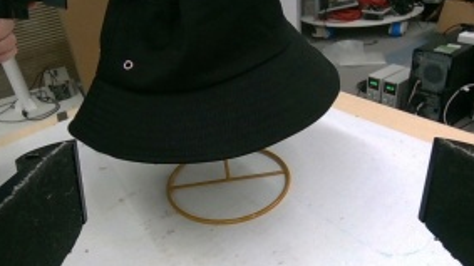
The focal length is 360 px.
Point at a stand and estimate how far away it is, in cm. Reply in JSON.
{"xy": [231, 178], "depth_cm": 46.7}
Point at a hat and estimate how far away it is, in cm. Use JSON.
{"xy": [213, 82], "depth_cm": 33.4}
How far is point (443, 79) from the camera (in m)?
1.56
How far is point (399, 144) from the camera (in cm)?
47.8
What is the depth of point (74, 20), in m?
2.13
